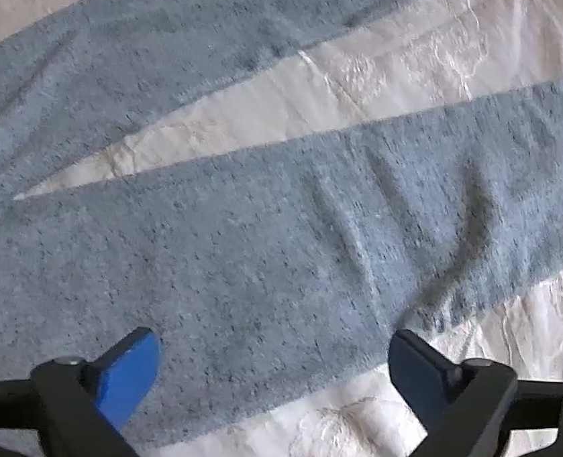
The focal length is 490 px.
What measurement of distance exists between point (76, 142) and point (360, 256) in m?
0.247

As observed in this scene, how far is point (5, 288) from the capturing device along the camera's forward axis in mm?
336

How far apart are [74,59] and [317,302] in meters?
0.320

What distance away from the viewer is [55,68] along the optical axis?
0.422 meters

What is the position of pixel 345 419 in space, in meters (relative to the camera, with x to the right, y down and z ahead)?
(0.040, 0.119, 0.296)

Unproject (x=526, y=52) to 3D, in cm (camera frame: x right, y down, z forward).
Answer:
(22.4, -15.9, 39.7)

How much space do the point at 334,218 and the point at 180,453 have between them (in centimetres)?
18.7

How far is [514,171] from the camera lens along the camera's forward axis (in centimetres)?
34.4

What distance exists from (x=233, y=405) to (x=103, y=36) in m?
0.353

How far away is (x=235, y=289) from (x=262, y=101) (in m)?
0.162

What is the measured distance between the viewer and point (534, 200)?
13.10 inches

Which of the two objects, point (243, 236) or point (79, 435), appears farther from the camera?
point (243, 236)

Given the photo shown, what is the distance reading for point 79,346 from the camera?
319mm

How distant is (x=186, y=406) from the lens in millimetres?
299

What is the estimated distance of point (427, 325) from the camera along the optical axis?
11.96 inches

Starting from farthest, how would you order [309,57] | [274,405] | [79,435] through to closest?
[309,57], [274,405], [79,435]

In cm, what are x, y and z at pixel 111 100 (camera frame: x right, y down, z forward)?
(-14.6, -11.0, 40.3)

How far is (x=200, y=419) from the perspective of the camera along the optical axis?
29.7 cm

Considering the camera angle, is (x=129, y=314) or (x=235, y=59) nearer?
(x=129, y=314)

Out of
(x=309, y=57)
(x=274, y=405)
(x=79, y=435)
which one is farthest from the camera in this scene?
(x=309, y=57)

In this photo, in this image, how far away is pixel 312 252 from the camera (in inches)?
12.79

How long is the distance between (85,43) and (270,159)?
23.0 cm
